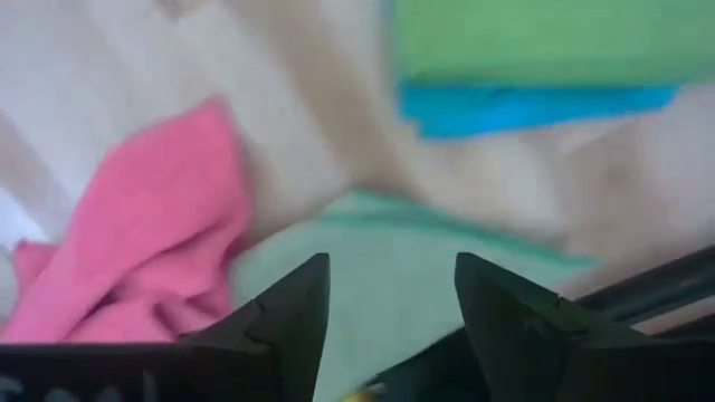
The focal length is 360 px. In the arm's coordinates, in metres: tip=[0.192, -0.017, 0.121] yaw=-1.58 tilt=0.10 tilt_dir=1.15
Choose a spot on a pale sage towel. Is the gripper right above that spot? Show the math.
Pale sage towel: at (369, 279)
Where the gripper would land: (393, 166)
Error right in the picture ≈ -0.013 m
Error up in the picture ≈ -0.069 m
Picture right, in the arm's axes = (cos(yaw), sin(yaw)) = (cos(-1.58), sin(-1.58)) = (-0.009, -1.000)
Picture up, in the arm's axes = (-sin(yaw), cos(yaw)) = (1.000, -0.009)
Move = error right × picture right + error up × picture up = -0.013 × (-0.009, -1.000) + (-0.069) × (1.000, -0.009) = (-0.069, 0.014) m
New position = tip + move = (0.192, -0.017) + (-0.069, 0.014) = (0.123, -0.003) m
Distance to move = √((-0.069)² + 0.014²) = 0.070 m
Lined up (within 0.02 m)? 0.070 ≥ 0.02, so no
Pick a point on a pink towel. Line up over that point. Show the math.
Pink towel: at (146, 235)
Where the gripper would land: (393, 166)
Error right in the picture ≈ -0.146 m
Error up in the picture ≈ -0.035 m
Picture right, in the arm's axes = (cos(yaw), sin(yaw)) = (cos(-1.58), sin(-1.58)) = (-0.009, -1.000)
Picture up, in the arm's axes = (-sin(yaw), cos(yaw)) = (1.000, -0.009)
Move = error right × picture right + error up × picture up = -0.146 × (-0.009, -1.000) + (-0.035) × (1.000, -0.009) = (-0.034, 0.146) m
New position = tip + move = (0.192, -0.017) + (-0.034, 0.146) = (0.158, 0.129) m
Distance to move = √((-0.034)² + 0.146²) = 0.150 m
Lined up before moving (within 0.02 m)? 0.150 ≥ 0.02, so no
